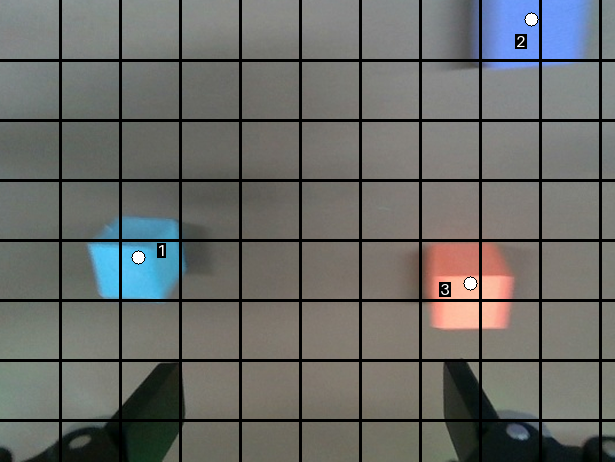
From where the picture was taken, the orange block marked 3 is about 0.405 m away.
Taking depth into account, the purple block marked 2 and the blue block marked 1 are 0.376 m apart.
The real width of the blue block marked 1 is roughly 0.089 m.
